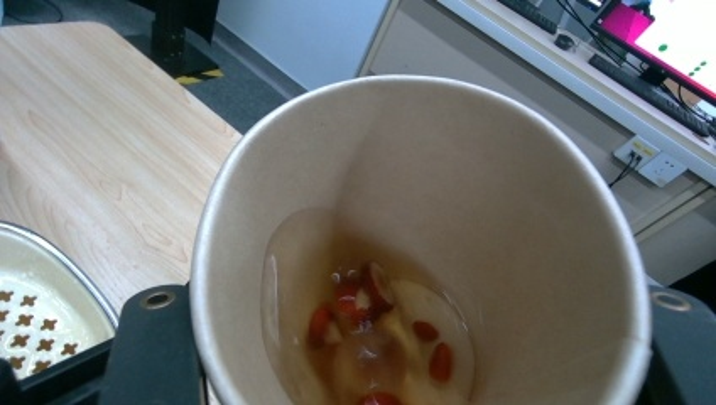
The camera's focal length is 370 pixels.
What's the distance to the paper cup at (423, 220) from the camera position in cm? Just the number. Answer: 12.1
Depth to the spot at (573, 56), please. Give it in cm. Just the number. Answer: 120.8
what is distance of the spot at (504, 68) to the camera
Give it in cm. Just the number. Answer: 124.0
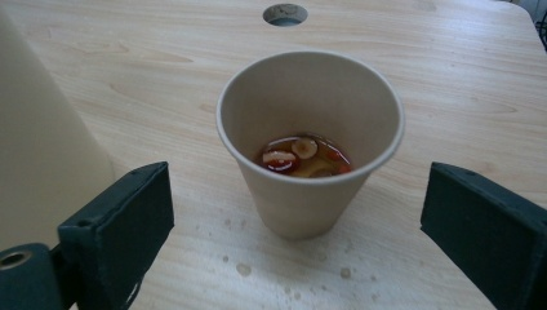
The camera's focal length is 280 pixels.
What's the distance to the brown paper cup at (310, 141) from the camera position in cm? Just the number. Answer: 16.9
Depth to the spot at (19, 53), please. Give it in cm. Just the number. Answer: 11.6
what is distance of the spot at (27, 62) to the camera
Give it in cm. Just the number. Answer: 12.1
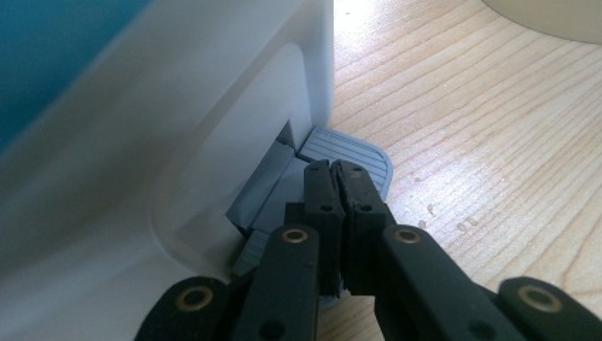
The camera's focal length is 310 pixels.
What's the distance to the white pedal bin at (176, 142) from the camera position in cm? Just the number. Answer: 5.5
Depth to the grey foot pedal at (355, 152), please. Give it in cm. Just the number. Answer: 12.6
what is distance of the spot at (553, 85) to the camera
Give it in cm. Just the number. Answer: 13.9
